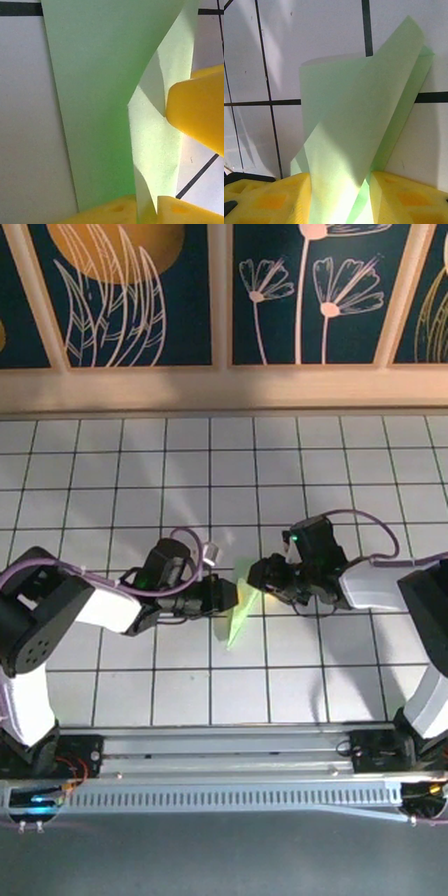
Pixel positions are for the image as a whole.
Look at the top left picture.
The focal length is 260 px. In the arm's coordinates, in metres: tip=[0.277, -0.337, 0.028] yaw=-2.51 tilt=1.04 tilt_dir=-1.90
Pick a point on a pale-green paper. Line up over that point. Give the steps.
Pale-green paper: pixel (98, 71)
Going straight down, the gripper lands at: (111, 200)
Error right in the picture: about -0.008 m
Error up in the picture: about 0.050 m
Picture right, in the arm's axes = (cos(yaw), sin(yaw)) = (cos(-2.51), sin(-2.51)) = (-0.807, -0.590)
Picture up, in the arm's axes = (-sin(yaw), cos(yaw)) = (0.590, -0.807)
Move = error right * picture right + error up * picture up = -0.008 * (-0.807, -0.590) + 0.050 * (0.590, -0.807) = (0.036, -0.036) m
Goal = tip + move = (0.277, -0.337) + (0.036, -0.036) = (0.313, -0.373) m
Length of the move = sqrt(0.036^2 + (-0.036)^2) = 0.051 m
Lined up before the move (within 0.02 m)? 0.051 >= 0.02, so no
